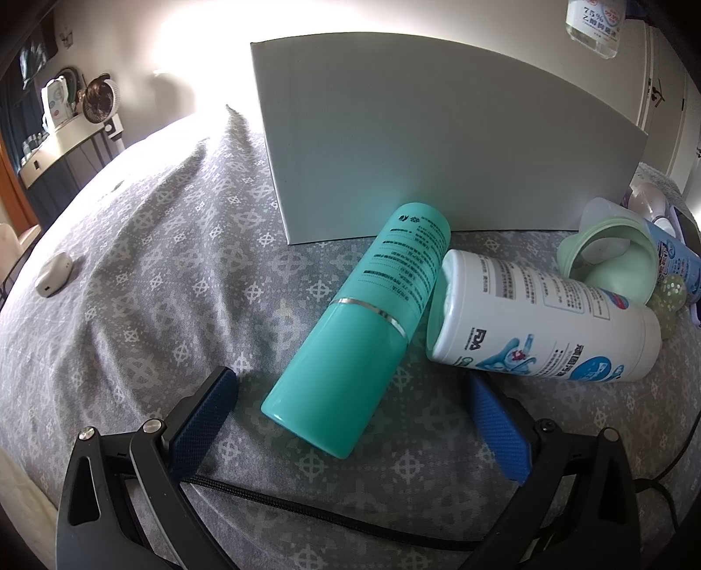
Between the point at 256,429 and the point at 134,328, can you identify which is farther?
the point at 134,328

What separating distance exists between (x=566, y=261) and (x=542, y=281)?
71mm

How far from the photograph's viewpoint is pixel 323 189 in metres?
0.125

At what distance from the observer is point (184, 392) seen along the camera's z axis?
0.101 meters

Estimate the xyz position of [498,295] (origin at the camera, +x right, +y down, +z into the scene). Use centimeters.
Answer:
(5.0, 0.1, 7.9)

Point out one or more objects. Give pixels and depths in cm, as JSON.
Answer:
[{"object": "teal bottle", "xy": [359, 329], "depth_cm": 8.4}, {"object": "grey patterned bed", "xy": [145, 280], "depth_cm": 13.9}, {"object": "white canister", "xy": [543, 324], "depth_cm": 7.5}]

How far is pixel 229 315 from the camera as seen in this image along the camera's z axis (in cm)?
12.6

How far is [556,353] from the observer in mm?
75

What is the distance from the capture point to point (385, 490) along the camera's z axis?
0.078 metres

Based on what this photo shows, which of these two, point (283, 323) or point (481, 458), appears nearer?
point (481, 458)

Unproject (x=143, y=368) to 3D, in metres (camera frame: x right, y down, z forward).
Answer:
(-0.105, 0.039, 0.104)

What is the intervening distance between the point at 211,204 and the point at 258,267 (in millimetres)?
89

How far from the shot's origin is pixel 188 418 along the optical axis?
2.72 inches

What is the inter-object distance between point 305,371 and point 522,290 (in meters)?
0.077

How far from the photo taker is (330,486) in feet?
0.262

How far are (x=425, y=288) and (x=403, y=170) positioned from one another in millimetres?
59

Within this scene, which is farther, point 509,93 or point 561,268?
point 561,268

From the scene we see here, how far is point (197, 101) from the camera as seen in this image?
2.799 ft
